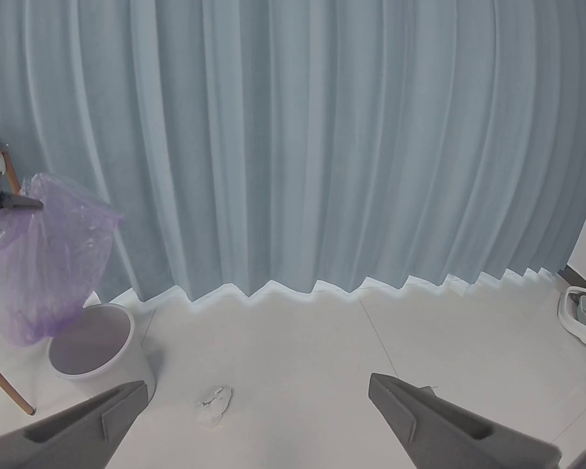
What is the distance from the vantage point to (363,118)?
0.62m

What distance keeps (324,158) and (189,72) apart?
1.391 feet

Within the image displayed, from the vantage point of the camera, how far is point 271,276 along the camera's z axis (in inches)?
35.01

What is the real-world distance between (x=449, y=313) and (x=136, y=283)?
113.3 centimetres

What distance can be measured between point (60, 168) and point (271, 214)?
686 mm

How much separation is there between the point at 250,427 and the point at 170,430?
0.20 m

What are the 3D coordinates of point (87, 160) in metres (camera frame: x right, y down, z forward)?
(-0.626, -0.254, 0.580)

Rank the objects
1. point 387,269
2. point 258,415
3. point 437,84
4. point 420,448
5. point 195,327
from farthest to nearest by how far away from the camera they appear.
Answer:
point 387,269, point 195,327, point 437,84, point 258,415, point 420,448

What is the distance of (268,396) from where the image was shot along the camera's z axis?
0.52m

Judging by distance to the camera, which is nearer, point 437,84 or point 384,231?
point 437,84

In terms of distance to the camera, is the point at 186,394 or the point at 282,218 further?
the point at 282,218

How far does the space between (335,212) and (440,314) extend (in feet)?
1.73

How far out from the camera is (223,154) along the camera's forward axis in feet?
2.19

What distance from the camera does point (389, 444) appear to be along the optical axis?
16.01 inches

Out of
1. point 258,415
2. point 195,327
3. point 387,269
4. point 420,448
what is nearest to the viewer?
point 420,448

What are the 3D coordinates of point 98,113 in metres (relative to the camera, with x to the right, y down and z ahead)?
(-0.504, -0.344, 0.492)

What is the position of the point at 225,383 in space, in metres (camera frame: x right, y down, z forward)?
(-0.171, 0.390, 0.542)

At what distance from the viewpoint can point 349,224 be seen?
2.506 feet

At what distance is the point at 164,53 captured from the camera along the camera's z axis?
0.47 metres

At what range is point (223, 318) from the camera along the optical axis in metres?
0.75

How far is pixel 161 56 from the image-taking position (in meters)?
0.47

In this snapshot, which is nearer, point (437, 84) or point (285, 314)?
point (437, 84)

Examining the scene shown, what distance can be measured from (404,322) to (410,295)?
15.3 centimetres
